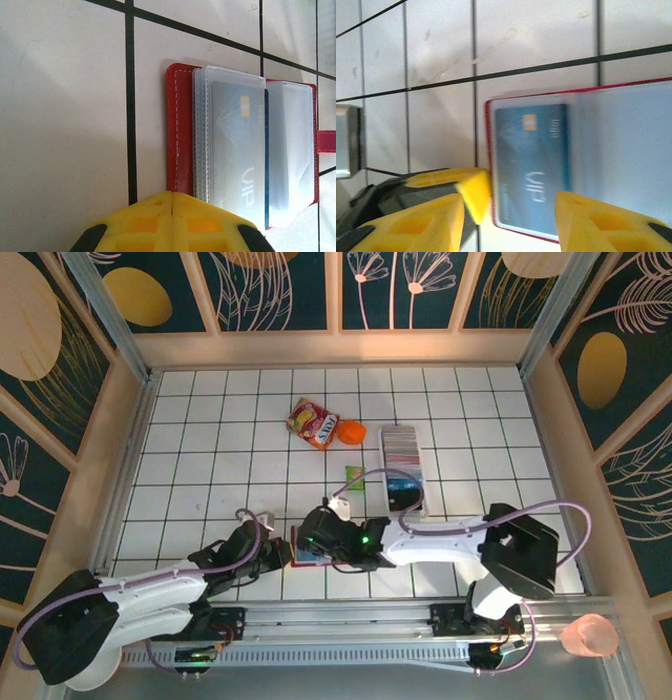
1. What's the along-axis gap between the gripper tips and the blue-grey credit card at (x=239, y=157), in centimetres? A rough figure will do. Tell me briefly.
2 cm.
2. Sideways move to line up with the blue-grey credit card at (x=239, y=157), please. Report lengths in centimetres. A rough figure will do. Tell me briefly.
That's 4 cm right.
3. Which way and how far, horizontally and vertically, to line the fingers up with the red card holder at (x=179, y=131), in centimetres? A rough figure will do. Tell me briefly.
Shift it 0 cm right and 3 cm up.
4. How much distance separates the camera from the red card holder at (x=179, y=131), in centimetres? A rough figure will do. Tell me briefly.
About 9 cm from the camera.
